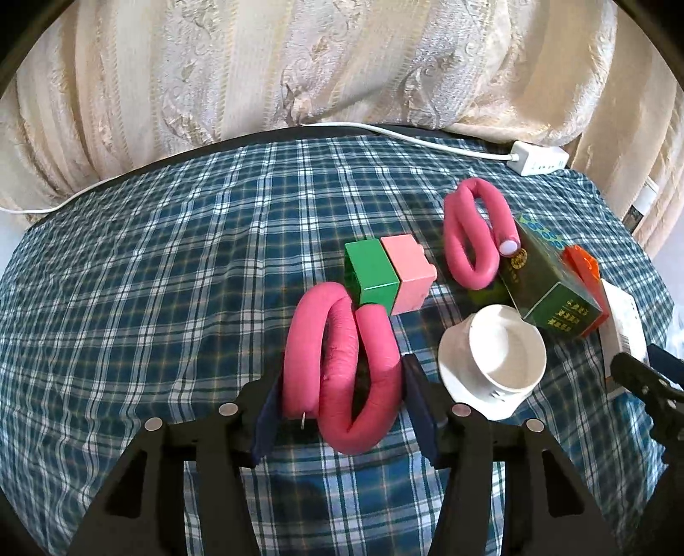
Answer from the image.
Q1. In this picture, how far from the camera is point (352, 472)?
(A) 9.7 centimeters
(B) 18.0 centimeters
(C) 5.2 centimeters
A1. (A)

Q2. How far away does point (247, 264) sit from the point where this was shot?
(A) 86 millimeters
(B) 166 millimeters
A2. (B)

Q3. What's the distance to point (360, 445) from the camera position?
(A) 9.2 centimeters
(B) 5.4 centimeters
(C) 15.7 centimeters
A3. (A)

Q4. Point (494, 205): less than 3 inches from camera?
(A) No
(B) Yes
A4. (A)

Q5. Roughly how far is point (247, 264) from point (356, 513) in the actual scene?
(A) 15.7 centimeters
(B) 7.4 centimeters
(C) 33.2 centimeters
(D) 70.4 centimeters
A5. (A)

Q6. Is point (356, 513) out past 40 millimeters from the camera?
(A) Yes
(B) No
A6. (A)

